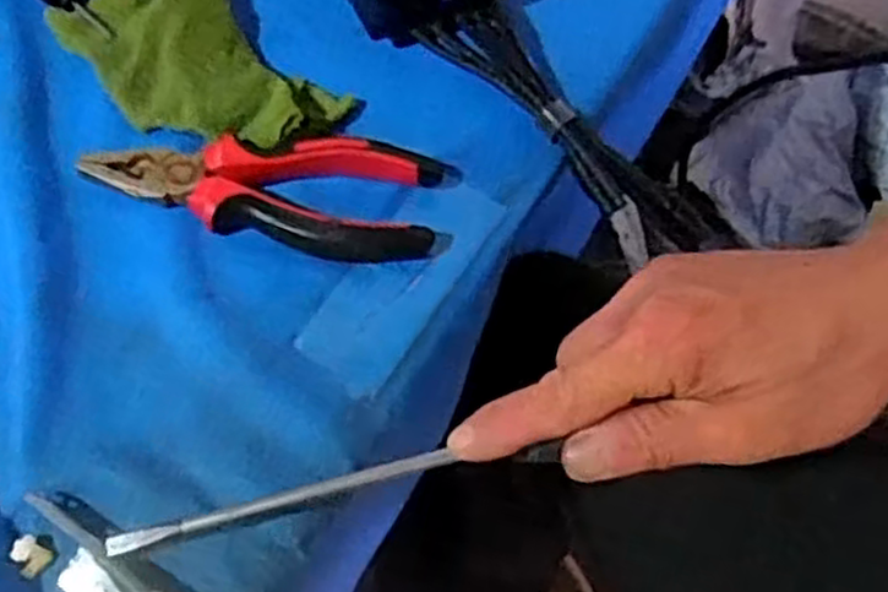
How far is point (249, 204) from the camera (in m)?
0.396
